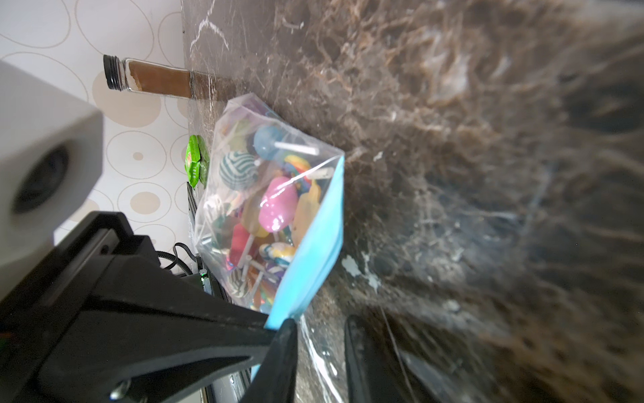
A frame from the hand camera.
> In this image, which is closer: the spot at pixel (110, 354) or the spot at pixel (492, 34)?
spot at pixel (492, 34)
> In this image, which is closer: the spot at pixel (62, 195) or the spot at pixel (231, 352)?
spot at pixel (62, 195)
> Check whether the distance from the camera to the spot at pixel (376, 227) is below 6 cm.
No
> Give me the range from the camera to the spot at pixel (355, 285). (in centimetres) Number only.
9.4
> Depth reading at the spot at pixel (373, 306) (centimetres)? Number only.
8.6
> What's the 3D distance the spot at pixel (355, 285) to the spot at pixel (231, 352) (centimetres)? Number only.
6.1
